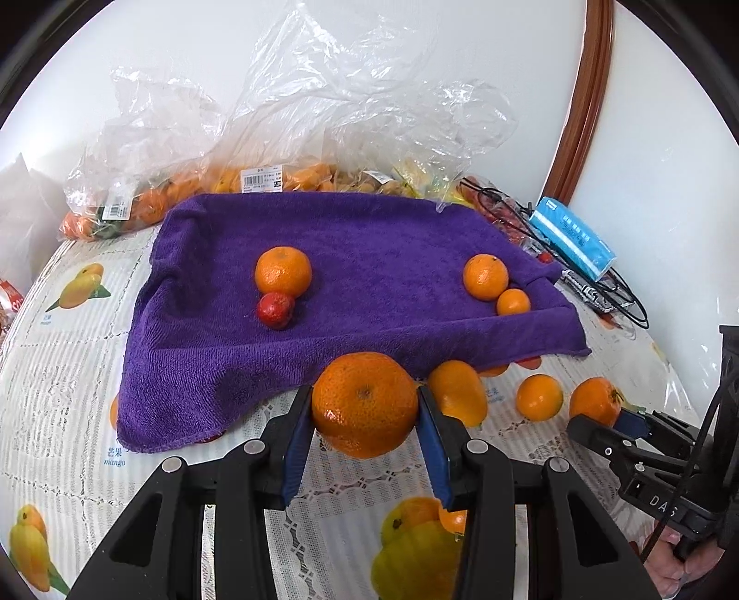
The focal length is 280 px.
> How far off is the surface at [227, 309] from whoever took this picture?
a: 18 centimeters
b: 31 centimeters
a
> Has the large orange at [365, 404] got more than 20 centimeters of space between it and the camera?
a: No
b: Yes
a
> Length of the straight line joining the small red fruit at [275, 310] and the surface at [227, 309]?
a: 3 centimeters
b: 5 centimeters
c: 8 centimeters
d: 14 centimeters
b
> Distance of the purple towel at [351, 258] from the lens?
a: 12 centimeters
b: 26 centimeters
b
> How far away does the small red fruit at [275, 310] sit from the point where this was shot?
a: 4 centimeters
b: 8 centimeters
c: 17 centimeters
c
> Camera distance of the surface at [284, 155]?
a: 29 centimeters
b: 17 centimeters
a
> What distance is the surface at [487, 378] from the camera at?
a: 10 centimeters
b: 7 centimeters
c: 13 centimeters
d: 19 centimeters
d
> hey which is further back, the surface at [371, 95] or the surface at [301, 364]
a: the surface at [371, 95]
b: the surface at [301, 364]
a
